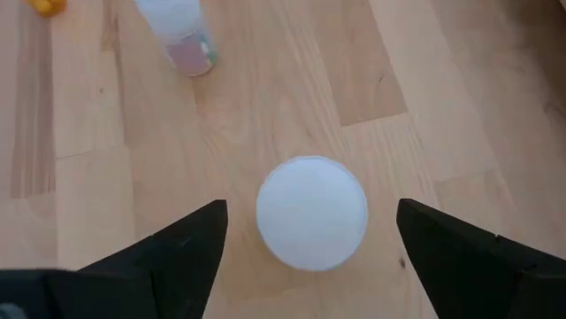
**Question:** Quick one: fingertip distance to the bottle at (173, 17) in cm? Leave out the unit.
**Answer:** 12.0

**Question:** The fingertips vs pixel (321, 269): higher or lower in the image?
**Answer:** higher

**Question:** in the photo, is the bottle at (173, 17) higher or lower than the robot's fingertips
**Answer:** higher

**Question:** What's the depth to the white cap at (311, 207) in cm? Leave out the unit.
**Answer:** 11.2

